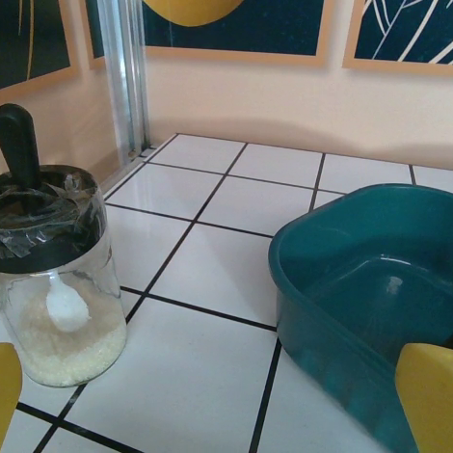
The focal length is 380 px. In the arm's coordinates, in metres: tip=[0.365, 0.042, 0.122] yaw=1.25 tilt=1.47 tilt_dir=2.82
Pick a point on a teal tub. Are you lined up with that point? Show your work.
Teal tub: at (347, 308)
Where the gripper would land if lowered straight down: below the picture
Error right in the picture: about 0.097 m
Error up in the picture: about 0.126 m
Picture right, in the arm's axes = (cos(yaw), sin(yaw)) = (cos(1.25), sin(1.25)) = (0.315, 0.949)
Picture up, in the arm's axes = (-sin(yaw), cos(yaw)) = (-0.949, 0.315)
Move = error right * picture right + error up * picture up = 0.097 * (0.315, 0.949) + 0.126 * (-0.949, 0.315) = (-0.089, 0.132) m
New position = tip + move = (0.365, 0.042) + (-0.089, 0.132) = (0.276, 0.174) m
Length of the move = sqrt((-0.089)^2 + 0.132^2) = 0.159 m
Lined up (within 0.02 m)? 0.159 >= 0.02, so no
